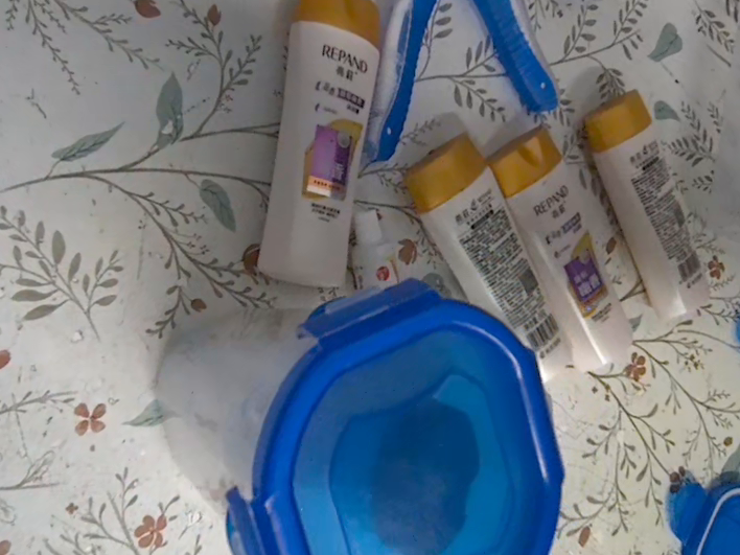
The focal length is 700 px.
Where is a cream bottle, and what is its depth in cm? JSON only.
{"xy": [333, 36], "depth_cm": 29.1}
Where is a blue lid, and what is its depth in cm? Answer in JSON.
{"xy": [347, 498], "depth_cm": 14.7}
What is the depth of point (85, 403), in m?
0.267
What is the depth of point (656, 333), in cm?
41.3
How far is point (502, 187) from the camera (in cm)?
33.9
